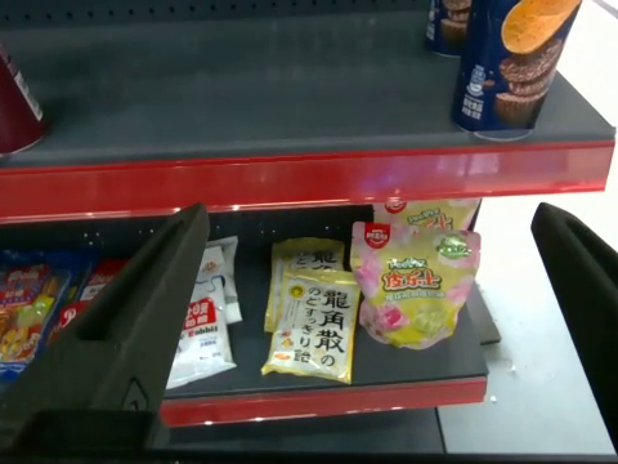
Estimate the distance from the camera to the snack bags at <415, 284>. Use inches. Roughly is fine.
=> The depth is 24 inches.
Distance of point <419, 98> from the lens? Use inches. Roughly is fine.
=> Depth: 14 inches.
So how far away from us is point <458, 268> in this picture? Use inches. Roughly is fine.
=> That's 23 inches.
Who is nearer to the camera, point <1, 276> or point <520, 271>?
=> Point <1, 276> is nearer.
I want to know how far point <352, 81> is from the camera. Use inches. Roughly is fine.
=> Roughly 15 inches from the viewpoint.
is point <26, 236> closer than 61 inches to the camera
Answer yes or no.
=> Yes
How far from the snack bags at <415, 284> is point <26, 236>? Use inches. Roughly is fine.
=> I'd say 28 inches.
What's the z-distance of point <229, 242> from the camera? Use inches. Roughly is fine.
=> I'd estimate 32 inches.
